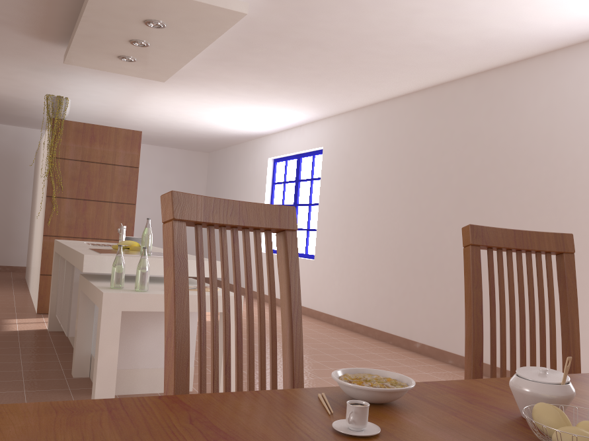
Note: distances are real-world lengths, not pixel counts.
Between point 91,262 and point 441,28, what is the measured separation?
276cm

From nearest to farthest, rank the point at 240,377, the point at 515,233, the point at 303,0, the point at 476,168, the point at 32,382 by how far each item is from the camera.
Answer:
the point at 240,377 → the point at 515,233 → the point at 32,382 → the point at 303,0 → the point at 476,168

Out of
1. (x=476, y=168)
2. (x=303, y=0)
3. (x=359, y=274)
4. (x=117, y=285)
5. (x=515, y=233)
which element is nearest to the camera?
(x=515, y=233)

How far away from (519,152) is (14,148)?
28.3ft

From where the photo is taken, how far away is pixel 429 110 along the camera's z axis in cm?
556

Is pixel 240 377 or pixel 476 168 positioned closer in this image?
pixel 240 377

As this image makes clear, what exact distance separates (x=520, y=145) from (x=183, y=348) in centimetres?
406

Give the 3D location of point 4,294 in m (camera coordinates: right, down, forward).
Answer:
(-3.55, 0.91, 7.18)

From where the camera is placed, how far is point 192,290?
129 inches

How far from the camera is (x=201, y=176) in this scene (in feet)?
37.9

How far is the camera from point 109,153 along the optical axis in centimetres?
625

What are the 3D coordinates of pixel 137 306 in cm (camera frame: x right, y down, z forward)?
(-79, 43, 294)

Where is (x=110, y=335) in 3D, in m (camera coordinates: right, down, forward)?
(-0.91, 0.57, 2.88)

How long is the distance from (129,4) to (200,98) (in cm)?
310

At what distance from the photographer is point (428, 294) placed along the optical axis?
5.34m

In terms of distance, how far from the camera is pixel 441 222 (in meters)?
5.27

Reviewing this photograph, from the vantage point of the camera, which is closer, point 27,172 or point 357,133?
point 357,133

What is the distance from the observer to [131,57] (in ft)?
15.9

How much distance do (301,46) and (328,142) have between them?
2665mm

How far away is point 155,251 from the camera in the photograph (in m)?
4.41

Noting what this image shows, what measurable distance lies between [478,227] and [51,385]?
2.87 m

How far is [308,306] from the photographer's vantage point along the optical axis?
24.3ft

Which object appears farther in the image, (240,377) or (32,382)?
(32,382)
